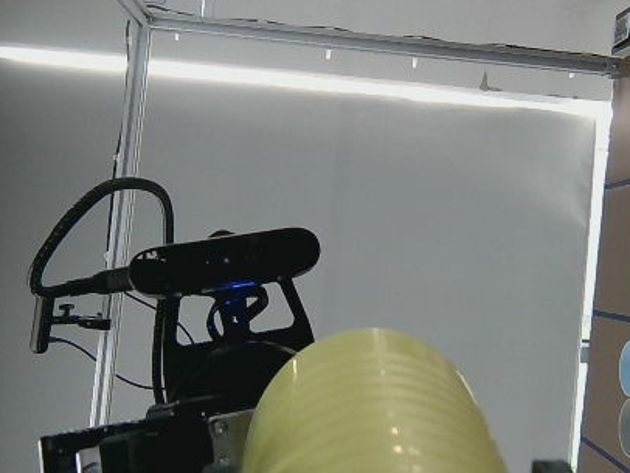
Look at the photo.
the point at <553, 208> depth value:
2.05 m
line length the point at <542, 132> to the point at <444, 228>:
0.39 m
depth reading for the point at <321, 96>:
2.07 m
depth reading for the point at <218, 89>:
2.09 m
3D distance between the point at <432, 230> and the point at <553, 208>:
0.35 m
